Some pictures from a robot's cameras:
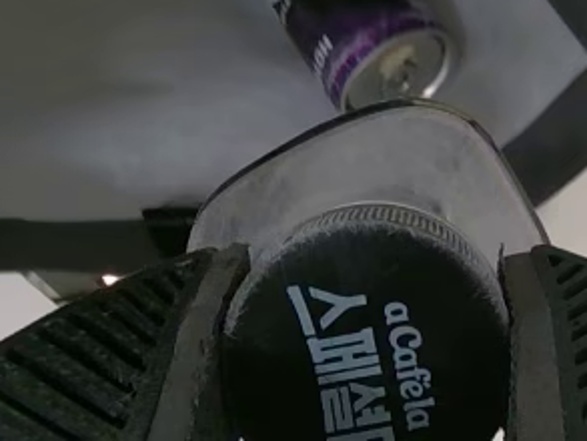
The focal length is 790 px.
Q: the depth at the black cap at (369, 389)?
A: Close to 0.099 m.
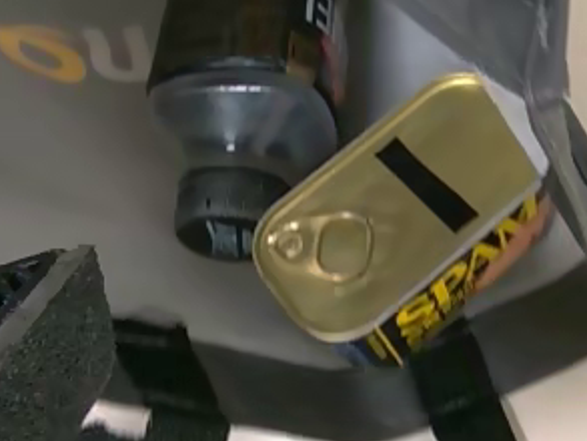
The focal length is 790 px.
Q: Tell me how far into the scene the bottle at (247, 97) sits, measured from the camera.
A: Somewhere near 0.272 m.
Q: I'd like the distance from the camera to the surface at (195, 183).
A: About 0.269 m.
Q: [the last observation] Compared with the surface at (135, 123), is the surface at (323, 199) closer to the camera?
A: yes
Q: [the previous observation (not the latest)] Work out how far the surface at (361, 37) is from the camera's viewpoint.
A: 0.299 m or so.
